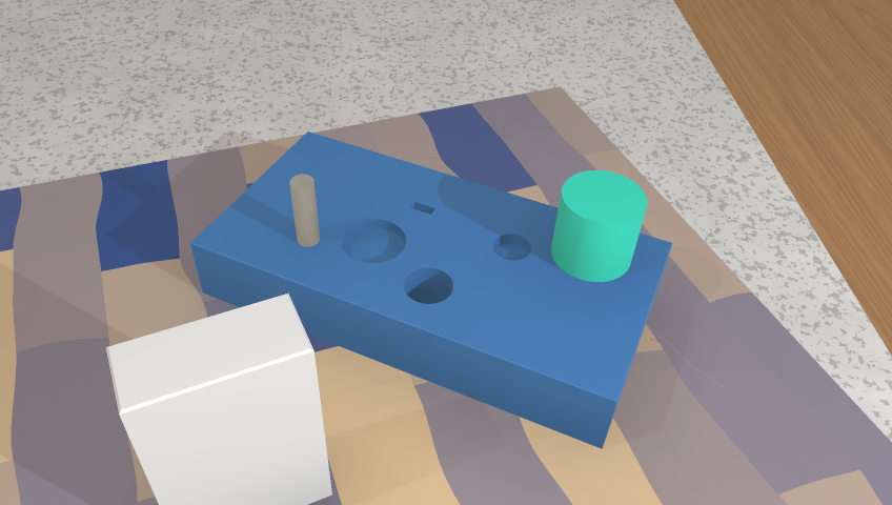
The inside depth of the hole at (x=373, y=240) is 0.005 m.
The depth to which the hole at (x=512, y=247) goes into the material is 0.006 m.
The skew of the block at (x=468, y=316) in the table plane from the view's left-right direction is 24°.
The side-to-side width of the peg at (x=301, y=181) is 0.010 m.
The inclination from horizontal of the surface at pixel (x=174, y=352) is 0°.
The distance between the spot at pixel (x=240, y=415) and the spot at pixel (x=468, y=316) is 0.110 m.
